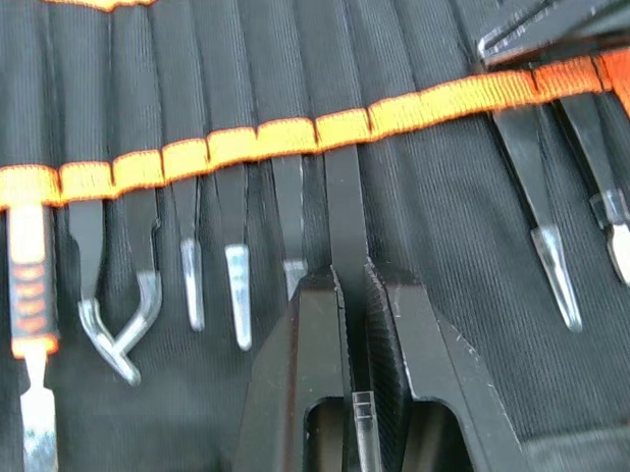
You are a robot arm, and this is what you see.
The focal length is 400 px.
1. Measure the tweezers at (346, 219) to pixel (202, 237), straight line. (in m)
0.039
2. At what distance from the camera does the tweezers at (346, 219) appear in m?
0.105
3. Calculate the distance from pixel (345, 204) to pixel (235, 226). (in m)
0.030
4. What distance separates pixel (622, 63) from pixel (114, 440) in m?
0.164
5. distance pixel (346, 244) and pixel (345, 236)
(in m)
0.002
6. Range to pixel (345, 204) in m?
0.106
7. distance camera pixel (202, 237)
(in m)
0.110
